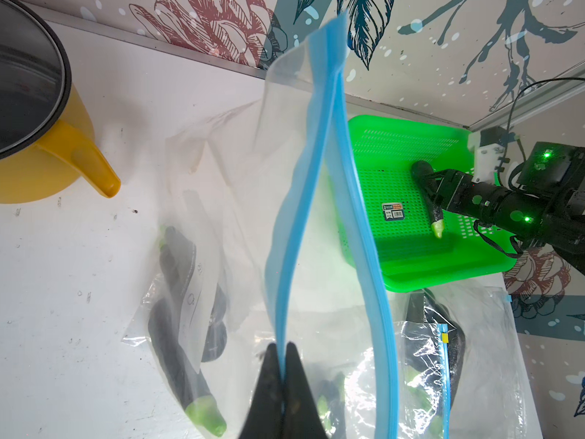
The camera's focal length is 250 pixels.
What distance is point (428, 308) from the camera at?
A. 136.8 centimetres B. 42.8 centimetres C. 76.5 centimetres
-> B
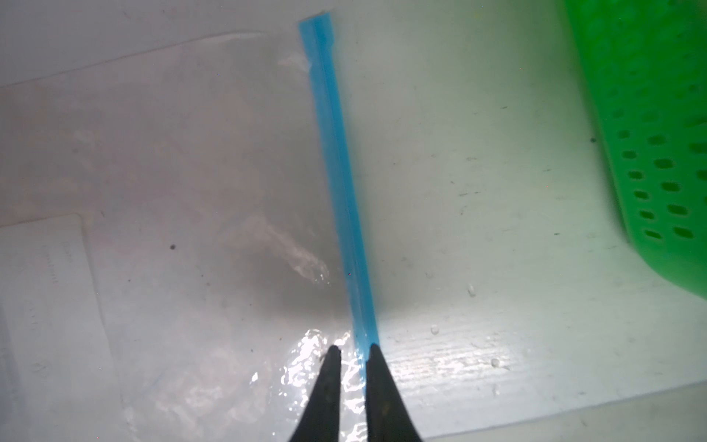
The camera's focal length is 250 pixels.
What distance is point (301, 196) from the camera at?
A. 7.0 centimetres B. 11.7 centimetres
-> B
